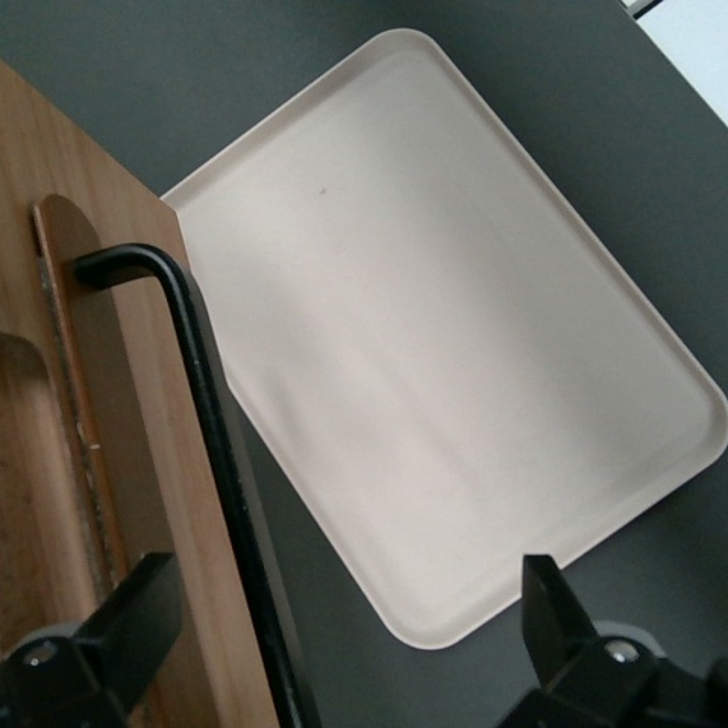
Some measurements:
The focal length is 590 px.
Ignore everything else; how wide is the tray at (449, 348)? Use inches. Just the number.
10.8
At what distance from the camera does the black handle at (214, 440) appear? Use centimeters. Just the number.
16.8
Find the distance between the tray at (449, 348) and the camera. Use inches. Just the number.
16.4
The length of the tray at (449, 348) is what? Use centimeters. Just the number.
39.0
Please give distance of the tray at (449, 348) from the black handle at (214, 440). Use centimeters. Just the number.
26.9
